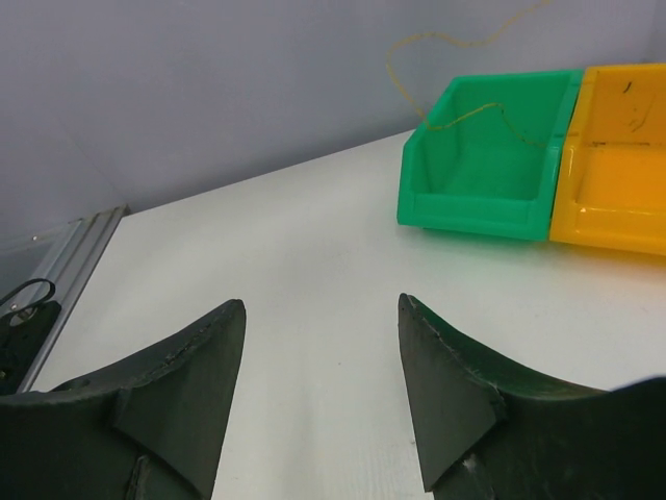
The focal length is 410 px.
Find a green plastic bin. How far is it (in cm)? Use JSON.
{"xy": [472, 177], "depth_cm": 42.3}
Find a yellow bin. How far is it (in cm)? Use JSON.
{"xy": [611, 184], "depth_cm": 35.7}
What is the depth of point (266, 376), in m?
0.305
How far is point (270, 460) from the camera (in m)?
0.256
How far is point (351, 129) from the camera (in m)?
0.551
